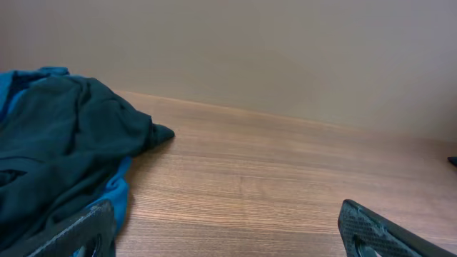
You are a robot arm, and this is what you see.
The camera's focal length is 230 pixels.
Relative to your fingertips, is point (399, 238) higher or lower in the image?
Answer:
Lower.
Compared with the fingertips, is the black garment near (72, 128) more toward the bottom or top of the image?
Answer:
Top.
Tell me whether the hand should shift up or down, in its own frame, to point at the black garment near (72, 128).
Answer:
Down.
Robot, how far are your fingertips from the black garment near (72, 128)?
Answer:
Roughly 10.8 inches.
